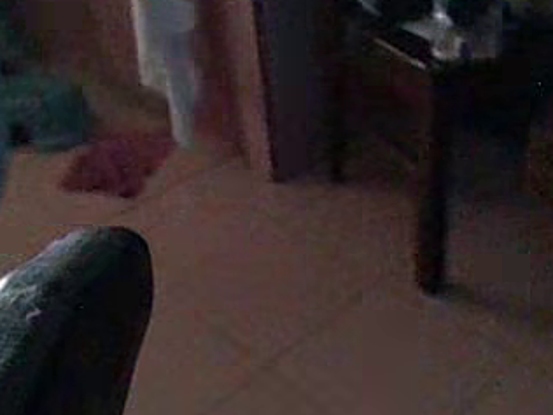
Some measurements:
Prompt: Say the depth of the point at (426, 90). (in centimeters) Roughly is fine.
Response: 92

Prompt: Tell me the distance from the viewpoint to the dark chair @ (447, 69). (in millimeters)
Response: 898

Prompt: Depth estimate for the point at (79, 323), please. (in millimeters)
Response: 72

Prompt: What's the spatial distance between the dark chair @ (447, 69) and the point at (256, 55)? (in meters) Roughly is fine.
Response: 0.41

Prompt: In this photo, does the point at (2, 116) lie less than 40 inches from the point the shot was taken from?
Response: yes

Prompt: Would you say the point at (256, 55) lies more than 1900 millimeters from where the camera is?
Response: no

